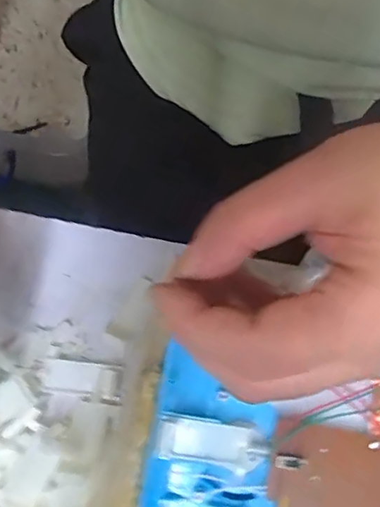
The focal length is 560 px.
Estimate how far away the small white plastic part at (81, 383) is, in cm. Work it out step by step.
Edge pixels: (39, 373), (122, 384)
Real size ≈ 4.3 cm
Apparent size = √((122 − 39)² + (384 − 373)²) = 84 px
Distance from the camera = focal length × real size / apparent size = 560 × 4.3 / 84 = 28.7 cm
